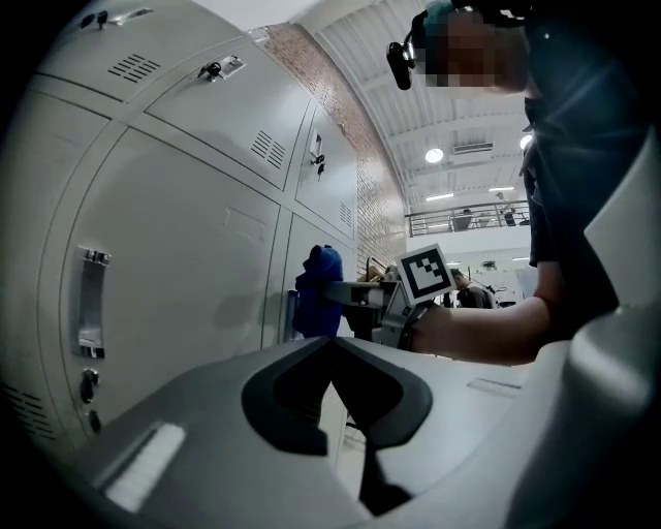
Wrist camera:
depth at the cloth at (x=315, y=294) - 234 millimeters.
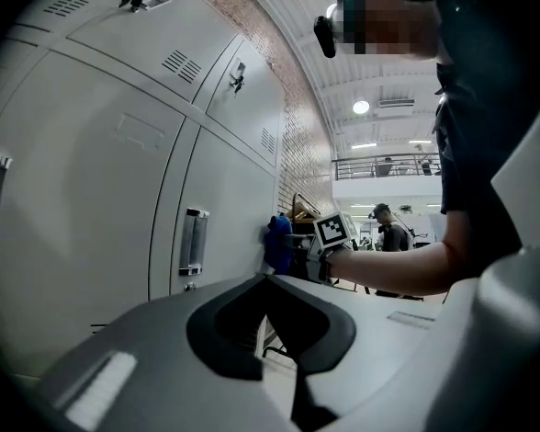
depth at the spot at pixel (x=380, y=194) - 3791 millimeters.
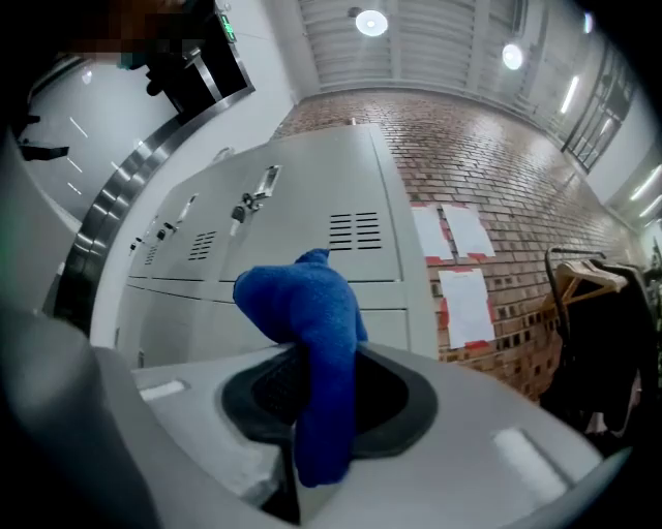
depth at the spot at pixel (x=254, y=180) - 307 millimeters.
